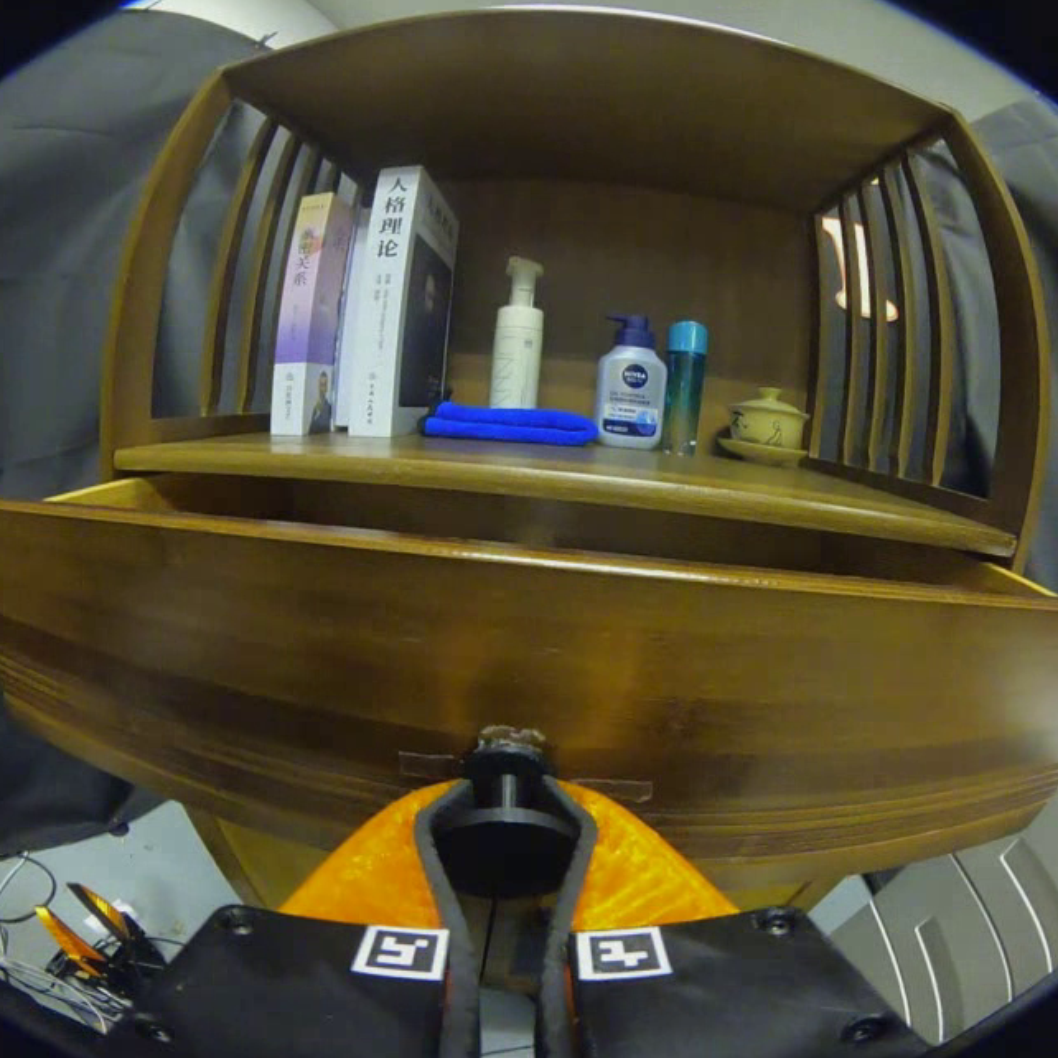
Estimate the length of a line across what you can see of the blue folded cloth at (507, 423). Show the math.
Actual span ~ 13.8 cm
Edges: (426, 418), (597, 430)
Apparent span = sqrt((597 - 426)**2 + (430 - 418)**2) = 171 px
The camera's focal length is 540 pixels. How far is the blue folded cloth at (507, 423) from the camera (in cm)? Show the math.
Depth = focal length * actual span / apparent span = 540 * 13.8 / 171 = 43.6 cm
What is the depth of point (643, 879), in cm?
8.9
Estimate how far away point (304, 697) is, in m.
0.155
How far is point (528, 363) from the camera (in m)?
0.448
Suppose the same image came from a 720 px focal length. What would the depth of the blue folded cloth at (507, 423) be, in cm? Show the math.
Depth = focal length * actual span / apparent span = 720 * 13.8 / 171 = 58.1 cm
